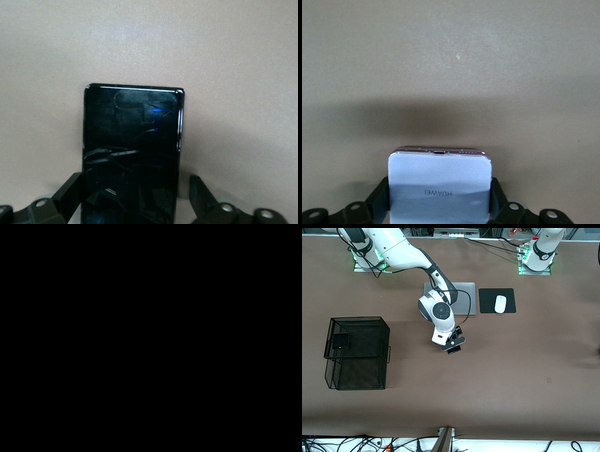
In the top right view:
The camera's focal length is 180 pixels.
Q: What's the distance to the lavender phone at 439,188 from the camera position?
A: 13.0 centimetres.
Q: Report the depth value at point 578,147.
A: 14.3 centimetres.
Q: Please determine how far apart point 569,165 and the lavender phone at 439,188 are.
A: 10.4 centimetres.
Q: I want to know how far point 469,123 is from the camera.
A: 13.7 centimetres.
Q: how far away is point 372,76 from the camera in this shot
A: 12.9 centimetres.
